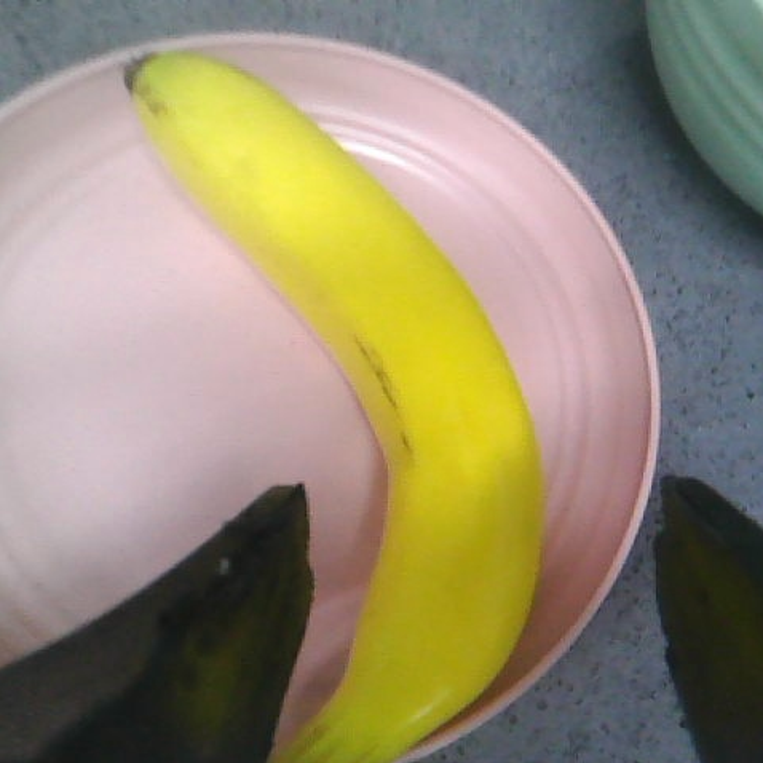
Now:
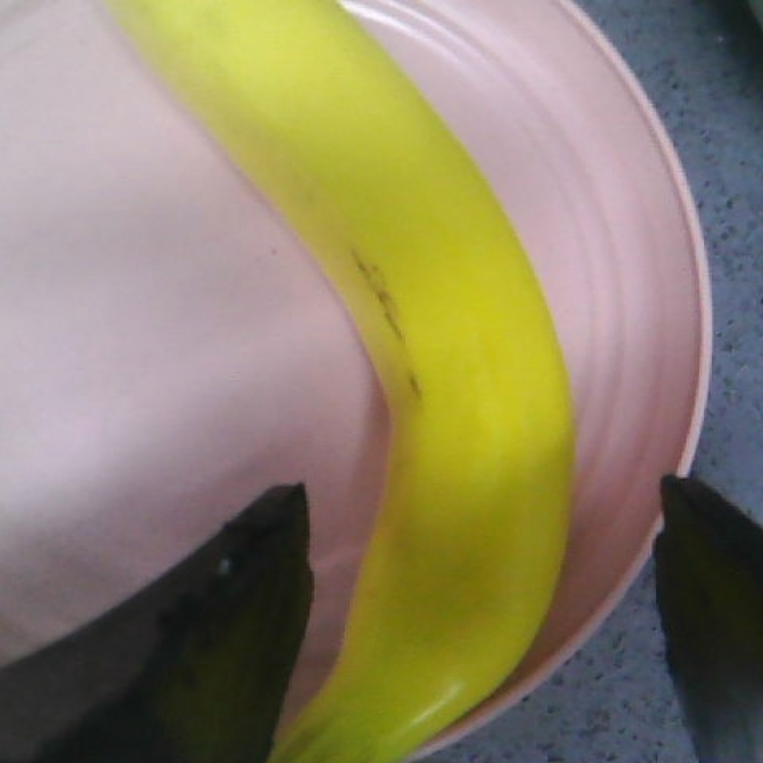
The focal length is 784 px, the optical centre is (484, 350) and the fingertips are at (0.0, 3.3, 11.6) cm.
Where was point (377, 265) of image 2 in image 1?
[375, 349]
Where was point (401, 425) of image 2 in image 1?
[397, 478]
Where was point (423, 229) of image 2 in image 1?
[411, 317]
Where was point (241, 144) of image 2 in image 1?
[267, 259]
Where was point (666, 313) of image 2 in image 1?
[622, 382]
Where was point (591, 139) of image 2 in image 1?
[555, 242]
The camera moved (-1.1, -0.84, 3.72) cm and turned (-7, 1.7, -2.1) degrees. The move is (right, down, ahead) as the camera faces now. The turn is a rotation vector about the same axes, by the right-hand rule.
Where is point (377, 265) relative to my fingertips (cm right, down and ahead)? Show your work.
Same point in image 1: (375, 349)
Lens distortion: small
Corrected for the turn = (375, 349) rotated by (7, -1.7, 2.1) degrees = (352, 248)
Disparity in x = 352 - 377 = -25 px
Pixels from centre = 352 - 484 = -132 px
Depth = (focal length × move right - pixels from centre × move ahead) / disparity = (784 × (-1.1) - (-132) × 3.72) / (-25) = (-862.4 - (-491.04)) / (-25) = -371.36 / (-25) = 14.9 cm
Right of the camera = (x - centre x) × depth / focal length = (377 - 484) × 14.9 / 784 = -2.0 cm
Down from the camera = (y - centre y) × depth / focal length = (265 - 350) × 14.9 / 784 = -1.6 cm
Offset = (right, down, depth) - fingertips = (-2.0, -1.6, 14.9) - (0.0, 3.3, 11.6) = (-2.0, -4.9, 3.3) cm
Between the fingers? no
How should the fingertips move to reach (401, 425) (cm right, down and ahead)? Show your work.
Same point in image 1: (397, 478)
Lens distortion: small
Corrected for the turn = (397, 478) rotated by (7, -1.7, 2.1) degrees = (372, 378)
Disparity in y = 378 - 425 = -47 px
Pixels from centre = 378 - 350 = 28 px
Depth = (focal length × move down - pixels from centre × move ahead) / disparity = (784 × (-0.84) - 28 × 3.72) / (-47) = (-658.56 - 104.16) / (-47) = -762.72 / (-47) = 16.2 cm
Right of the camera = (x - centre x) × depth / focal length = (401 - 484) × 16.2 / 784 = -1.7 cm
Down from the camera = (y - centre y) × depth / focal length = (425 - 350) × 16.2 / 784 = 1.5 cm
Offset = (right, down, depth) - fingertips = (-1.7, 1.5, 16.2) - (0.0, 3.3, 11.6) = (-1.7, -1.8, 4.6) cm
Between the fingers? no
